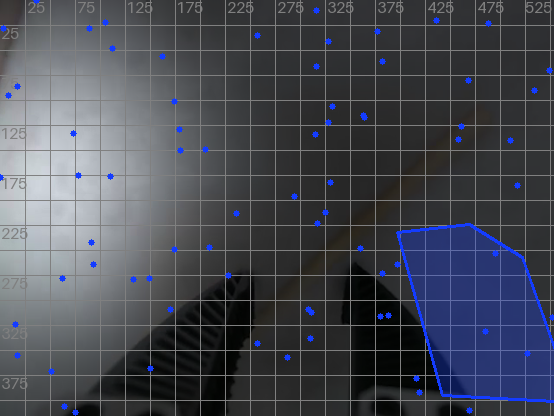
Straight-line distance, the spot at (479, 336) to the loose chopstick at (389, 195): 2.3 inches.
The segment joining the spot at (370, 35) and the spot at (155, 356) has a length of 3.9 inches.
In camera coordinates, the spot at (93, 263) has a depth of 5.7 inches.
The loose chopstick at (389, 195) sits 4.7 inches from the camera.
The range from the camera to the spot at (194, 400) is 3.1 inches.
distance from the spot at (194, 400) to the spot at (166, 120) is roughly 3.2 inches
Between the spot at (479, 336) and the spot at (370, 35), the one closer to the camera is the spot at (370, 35).
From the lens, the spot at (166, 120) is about 4.8 inches away.
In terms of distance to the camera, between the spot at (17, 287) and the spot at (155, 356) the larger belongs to the spot at (17, 287).
